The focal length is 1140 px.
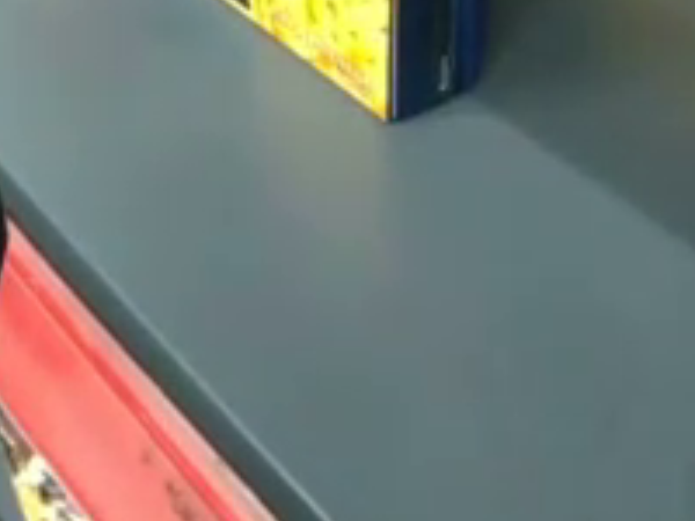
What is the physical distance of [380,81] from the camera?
349mm

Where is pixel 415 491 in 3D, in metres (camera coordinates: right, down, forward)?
(0.016, 0.052, 0.260)

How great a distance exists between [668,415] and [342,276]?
0.301ft

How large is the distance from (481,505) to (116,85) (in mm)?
189

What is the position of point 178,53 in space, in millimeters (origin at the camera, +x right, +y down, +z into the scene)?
(-56, -69, 381)

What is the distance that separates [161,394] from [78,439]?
39mm

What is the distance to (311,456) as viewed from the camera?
0.27 m

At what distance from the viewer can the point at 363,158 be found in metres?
0.34

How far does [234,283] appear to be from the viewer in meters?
0.31

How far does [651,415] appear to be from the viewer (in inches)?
10.76

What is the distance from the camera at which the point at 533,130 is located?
350mm

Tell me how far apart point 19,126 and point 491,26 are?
0.522 feet

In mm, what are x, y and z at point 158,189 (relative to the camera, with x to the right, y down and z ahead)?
(-55, -21, 333)

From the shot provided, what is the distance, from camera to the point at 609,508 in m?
0.26

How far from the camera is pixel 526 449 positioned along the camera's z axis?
0.27m

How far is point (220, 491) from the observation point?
264 mm

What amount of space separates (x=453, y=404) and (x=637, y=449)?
0.04 m
